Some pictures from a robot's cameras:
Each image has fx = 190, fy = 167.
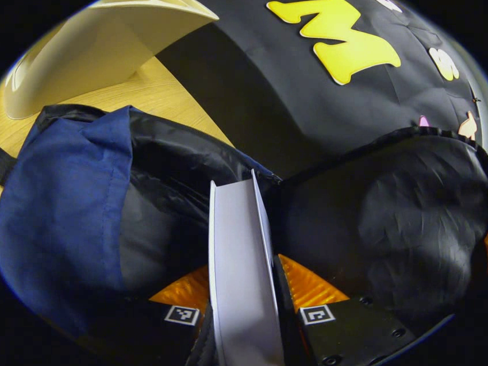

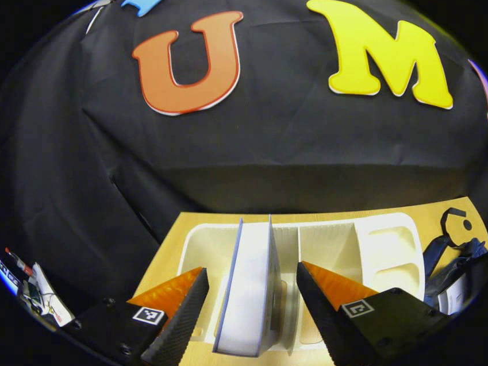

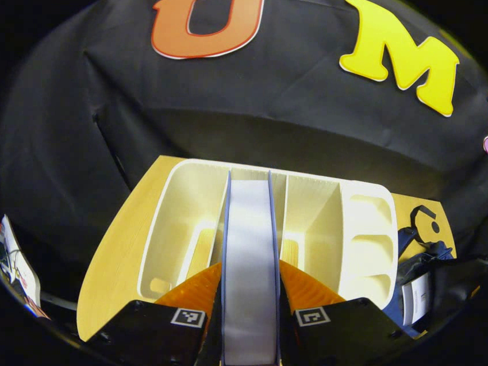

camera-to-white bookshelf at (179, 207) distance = 25.9 centimetres
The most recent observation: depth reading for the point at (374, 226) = 19.8 centimetres
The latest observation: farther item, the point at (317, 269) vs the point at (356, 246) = the point at (317, 269)
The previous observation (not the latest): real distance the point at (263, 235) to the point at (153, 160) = 42.4 centimetres
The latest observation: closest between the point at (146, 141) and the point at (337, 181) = the point at (337, 181)
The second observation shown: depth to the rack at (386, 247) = 16.9 centimetres
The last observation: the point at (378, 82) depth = 25.3 centimetres
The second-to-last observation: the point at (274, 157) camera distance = 38.6 centimetres
